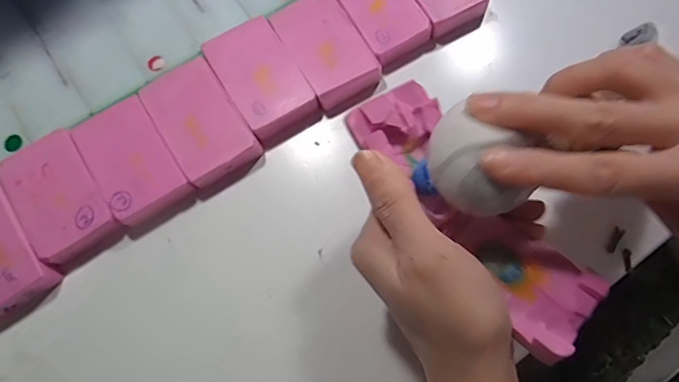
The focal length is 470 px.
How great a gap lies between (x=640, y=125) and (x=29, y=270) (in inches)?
12.11

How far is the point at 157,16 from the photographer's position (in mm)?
322

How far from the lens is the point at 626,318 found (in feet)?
1.091

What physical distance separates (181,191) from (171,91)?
6.3 cm

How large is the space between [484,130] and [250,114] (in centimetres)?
15.5

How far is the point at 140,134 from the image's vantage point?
293mm

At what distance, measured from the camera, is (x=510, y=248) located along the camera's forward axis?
21.8 cm

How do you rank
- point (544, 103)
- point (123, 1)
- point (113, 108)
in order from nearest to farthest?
point (544, 103) < point (113, 108) < point (123, 1)

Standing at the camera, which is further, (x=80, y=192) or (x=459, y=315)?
(x=80, y=192)

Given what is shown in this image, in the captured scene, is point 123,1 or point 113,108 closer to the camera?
point 113,108

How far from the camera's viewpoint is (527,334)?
0.192 m

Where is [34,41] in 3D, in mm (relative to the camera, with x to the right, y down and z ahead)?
(-195, -98, 326)

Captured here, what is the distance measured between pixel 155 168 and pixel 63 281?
8.3cm

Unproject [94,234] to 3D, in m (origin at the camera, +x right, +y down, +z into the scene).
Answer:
(-0.134, 0.023, 0.280)

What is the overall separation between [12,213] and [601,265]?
0.340m

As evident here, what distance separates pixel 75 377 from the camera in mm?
281

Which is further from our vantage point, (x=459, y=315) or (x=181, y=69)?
(x=181, y=69)

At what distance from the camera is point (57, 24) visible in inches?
12.88

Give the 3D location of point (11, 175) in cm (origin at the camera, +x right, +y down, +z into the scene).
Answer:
(-18.4, -1.0, 29.2)

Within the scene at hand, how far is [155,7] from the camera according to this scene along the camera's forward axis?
32.4 centimetres

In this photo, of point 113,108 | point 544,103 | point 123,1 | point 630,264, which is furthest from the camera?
point 123,1

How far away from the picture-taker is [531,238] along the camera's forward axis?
0.219 metres

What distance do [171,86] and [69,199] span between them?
8.5 cm
